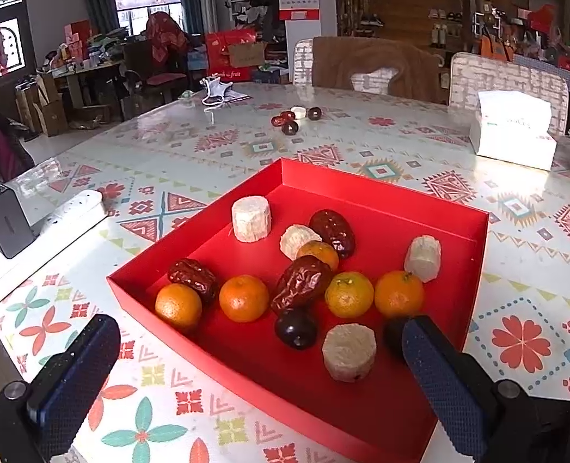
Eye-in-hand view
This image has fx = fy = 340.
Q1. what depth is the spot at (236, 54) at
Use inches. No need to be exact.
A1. 100 inches.

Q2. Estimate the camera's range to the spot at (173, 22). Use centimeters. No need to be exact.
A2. 297 centimeters.

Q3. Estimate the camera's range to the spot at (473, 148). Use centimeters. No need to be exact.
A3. 48 centimeters.

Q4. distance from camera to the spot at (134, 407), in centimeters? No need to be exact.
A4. 17 centimeters.

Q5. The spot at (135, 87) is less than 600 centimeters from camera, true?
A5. Yes.

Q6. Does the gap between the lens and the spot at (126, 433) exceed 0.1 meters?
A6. Yes.

